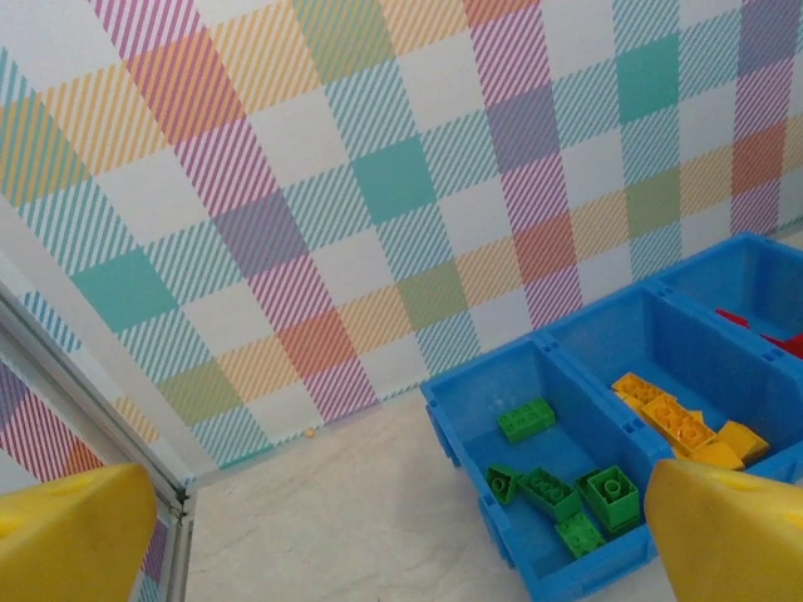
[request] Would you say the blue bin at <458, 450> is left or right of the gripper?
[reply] Right
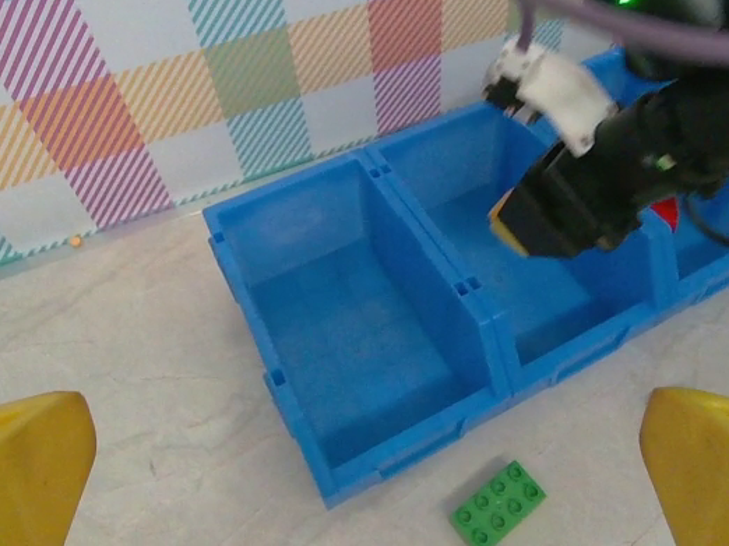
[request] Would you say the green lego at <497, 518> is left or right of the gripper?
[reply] Right
